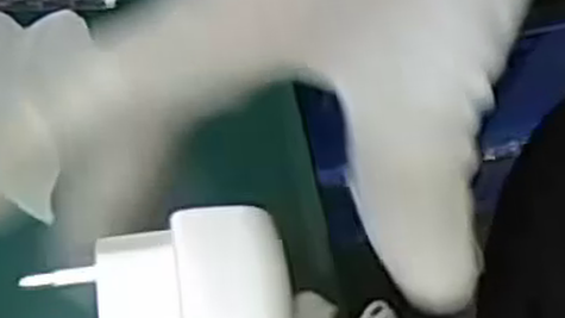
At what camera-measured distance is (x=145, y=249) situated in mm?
222

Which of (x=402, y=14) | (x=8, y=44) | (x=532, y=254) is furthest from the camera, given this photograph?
(x=8, y=44)

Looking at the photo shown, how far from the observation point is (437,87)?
0.21m

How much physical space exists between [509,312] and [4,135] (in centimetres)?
30.4

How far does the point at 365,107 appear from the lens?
8.07 inches

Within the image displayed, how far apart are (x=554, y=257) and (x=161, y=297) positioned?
0.25 m

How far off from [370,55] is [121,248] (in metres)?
0.07

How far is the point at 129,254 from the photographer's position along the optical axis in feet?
0.73

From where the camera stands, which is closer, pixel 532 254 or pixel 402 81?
pixel 402 81

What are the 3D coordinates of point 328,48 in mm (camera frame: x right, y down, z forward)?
(10, -25, 208)

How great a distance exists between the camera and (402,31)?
0.675ft

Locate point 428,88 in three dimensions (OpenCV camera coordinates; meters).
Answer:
(0.032, -0.016, 0.209)

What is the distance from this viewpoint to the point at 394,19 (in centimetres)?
20.6

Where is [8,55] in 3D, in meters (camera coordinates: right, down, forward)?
(-0.162, -0.061, 0.548)

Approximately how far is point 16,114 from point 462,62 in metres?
0.39

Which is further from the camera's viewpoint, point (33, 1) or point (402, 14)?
point (33, 1)

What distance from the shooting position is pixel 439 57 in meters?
0.21

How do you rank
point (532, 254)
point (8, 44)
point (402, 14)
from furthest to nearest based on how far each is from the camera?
point (8, 44)
point (532, 254)
point (402, 14)

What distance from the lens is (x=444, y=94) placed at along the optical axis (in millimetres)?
210

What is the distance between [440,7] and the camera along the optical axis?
20.9cm

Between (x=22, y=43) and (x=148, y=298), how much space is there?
37.1 cm

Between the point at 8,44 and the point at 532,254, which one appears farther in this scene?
the point at 8,44
